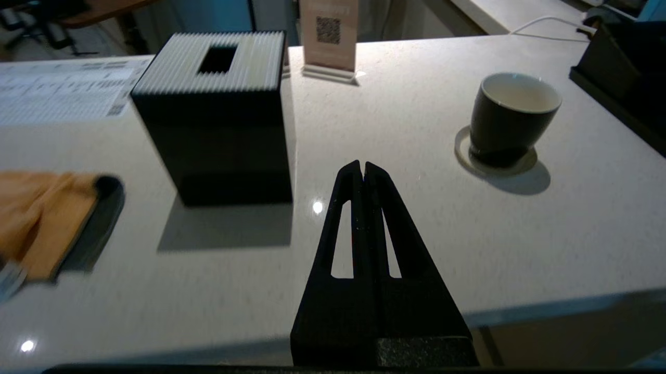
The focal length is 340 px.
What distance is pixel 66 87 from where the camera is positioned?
23.47 inches

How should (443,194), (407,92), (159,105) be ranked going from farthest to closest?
(407,92), (443,194), (159,105)

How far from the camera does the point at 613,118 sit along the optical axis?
0.53m

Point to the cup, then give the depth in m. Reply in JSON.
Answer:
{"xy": [512, 124], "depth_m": 0.387}

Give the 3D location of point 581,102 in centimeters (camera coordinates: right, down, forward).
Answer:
(41.1, -15.0, 55.5)

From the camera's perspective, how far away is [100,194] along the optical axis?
0.37m

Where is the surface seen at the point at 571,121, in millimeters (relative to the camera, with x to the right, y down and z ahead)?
(371, -111, 522)

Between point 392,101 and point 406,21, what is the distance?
115.7 cm

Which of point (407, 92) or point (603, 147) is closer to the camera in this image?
point (603, 147)

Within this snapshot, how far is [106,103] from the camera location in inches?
21.94

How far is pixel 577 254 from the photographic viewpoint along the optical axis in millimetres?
357

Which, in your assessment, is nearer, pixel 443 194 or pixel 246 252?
pixel 246 252

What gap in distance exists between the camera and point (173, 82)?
282mm

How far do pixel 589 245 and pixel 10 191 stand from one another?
0.62 meters

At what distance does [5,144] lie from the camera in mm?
474

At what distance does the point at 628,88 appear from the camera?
1.648ft

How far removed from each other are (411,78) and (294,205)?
363mm

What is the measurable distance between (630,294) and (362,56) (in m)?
0.56
